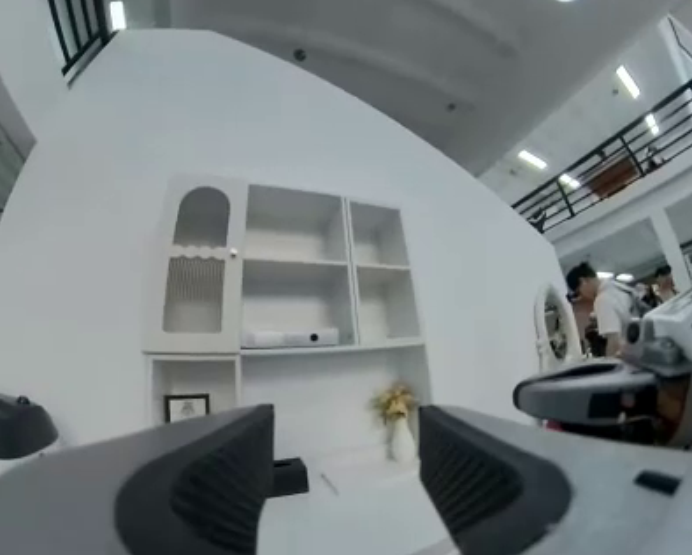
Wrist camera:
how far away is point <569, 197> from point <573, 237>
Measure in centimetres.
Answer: ~86.6 cm
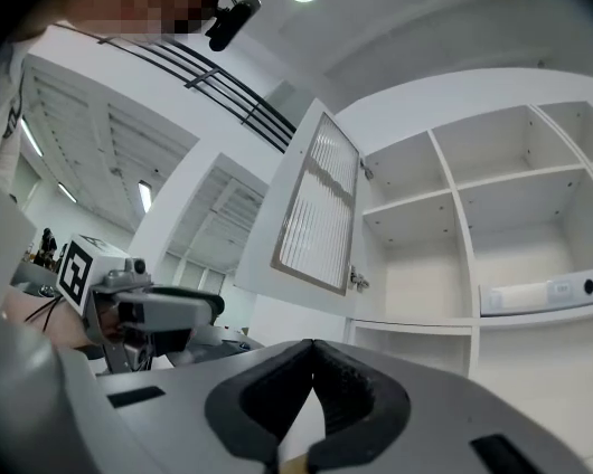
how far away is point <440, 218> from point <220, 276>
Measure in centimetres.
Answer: ~679.4 cm
